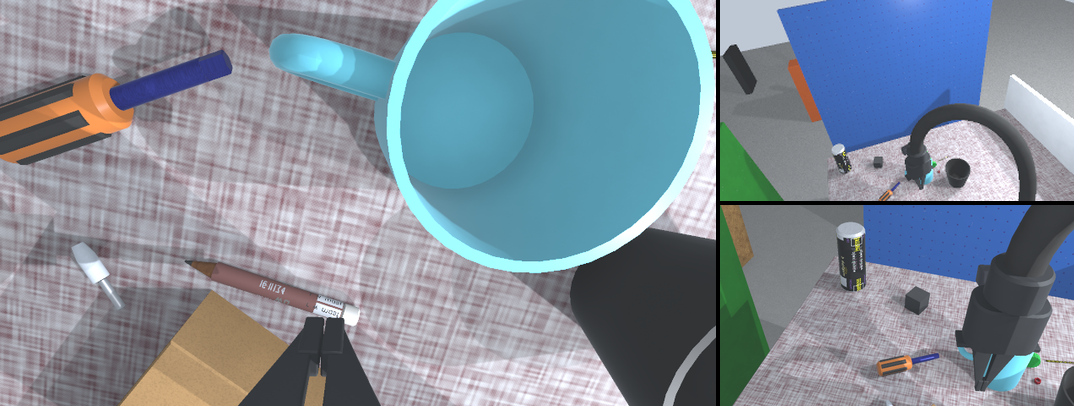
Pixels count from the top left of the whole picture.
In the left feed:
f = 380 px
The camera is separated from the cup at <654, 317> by 13.1 cm.
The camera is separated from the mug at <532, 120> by 16.8 cm.
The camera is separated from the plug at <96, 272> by 18.5 cm.
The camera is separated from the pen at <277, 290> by 18.5 cm.
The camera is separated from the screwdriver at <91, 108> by 15.0 cm.
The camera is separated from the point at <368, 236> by 18.7 cm.
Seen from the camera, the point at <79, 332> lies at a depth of 20.2 cm.
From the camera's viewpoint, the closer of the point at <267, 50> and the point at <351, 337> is the point at <267, 50>.
